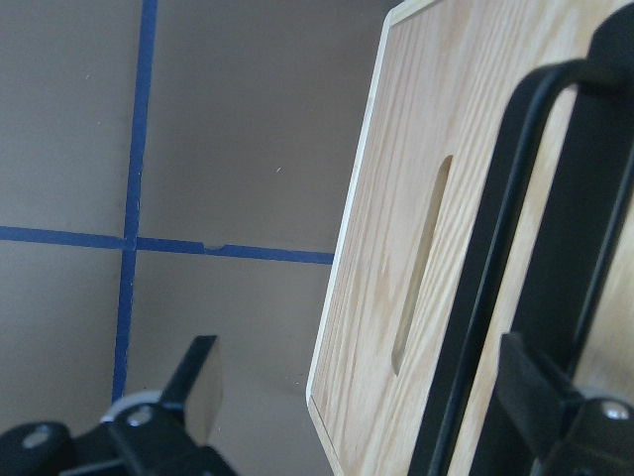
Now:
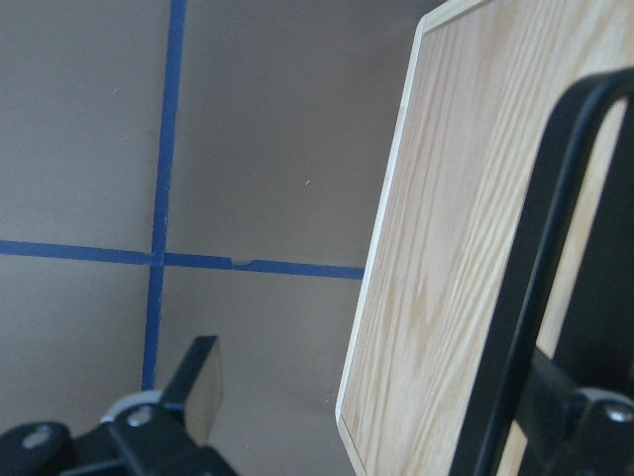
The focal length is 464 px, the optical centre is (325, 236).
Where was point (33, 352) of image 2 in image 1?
[3, 336]
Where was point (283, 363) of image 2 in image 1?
[255, 346]
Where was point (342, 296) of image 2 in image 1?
[312, 280]
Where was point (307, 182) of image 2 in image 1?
[278, 170]
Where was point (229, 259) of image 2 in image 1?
[201, 244]
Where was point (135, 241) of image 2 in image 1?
[107, 225]
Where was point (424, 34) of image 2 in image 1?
[391, 27]
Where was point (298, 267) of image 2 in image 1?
[269, 252]
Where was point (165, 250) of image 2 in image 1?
[138, 234]
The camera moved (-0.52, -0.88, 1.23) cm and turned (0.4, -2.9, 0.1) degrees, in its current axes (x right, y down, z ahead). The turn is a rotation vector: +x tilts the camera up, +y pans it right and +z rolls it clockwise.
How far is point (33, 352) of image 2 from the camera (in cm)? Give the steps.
Match in image 1: (3, 336)
Lens distortion: small
With the camera's turn undone = (3, 336) rotated by (-0.4, 2.9, -0.1) degrees = (36, 337)
Parallax in y = 337 − 352 = -15 px
Pixels from centre = 337 − 236 = 101 px
Depth = (focal length × move down − pixels from centre × move ahead) / parallax = (464 × (-0.88) − 101 × 1.23) / (-15) = (-408.32 − 124.23) / (-15) = -532.55 / (-15) = 35.5 cm
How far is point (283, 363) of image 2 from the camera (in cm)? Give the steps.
Match in image 1: (255, 346)
Lens distortion: small
With the camera's turn undone = (255, 346) rotated by (-0.4, 2.9, -0.1) degrees = (279, 349)
Parallax in y = 349 − 363 = -14 px
Pixels from centre = 349 − 236 = 113 px
Depth = (focal length × move down − pixels from centre × move ahead) / parallax = (464 × (-0.88) − 113 × 1.23) / (-14) = (-408.32 − 138.99) / (-14) = -547.31 / (-14) = 39.1 cm
